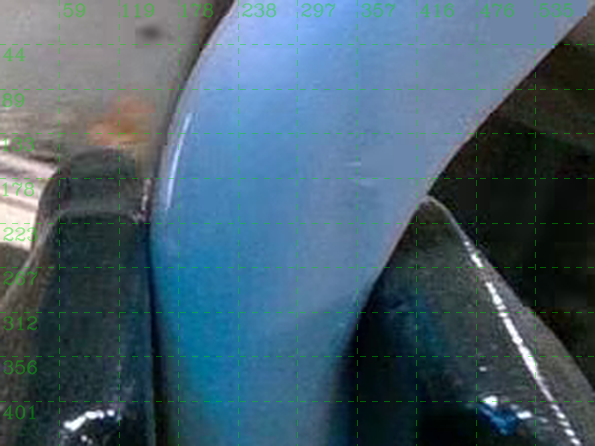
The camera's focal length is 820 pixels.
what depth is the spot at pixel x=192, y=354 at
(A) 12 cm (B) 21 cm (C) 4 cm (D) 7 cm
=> D
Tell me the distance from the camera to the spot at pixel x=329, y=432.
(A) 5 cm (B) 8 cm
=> B
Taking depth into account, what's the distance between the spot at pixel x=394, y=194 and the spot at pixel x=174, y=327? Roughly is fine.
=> 2 cm
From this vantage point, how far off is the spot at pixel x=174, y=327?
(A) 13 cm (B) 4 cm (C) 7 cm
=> C
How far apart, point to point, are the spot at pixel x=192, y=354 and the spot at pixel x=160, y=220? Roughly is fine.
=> 1 cm
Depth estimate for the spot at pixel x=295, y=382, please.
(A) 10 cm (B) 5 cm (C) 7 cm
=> C
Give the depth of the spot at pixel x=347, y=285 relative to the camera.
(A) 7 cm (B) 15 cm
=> A
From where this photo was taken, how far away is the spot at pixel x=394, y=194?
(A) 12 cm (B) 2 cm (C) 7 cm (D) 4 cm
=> C
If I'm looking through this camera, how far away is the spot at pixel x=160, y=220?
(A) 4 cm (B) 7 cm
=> B
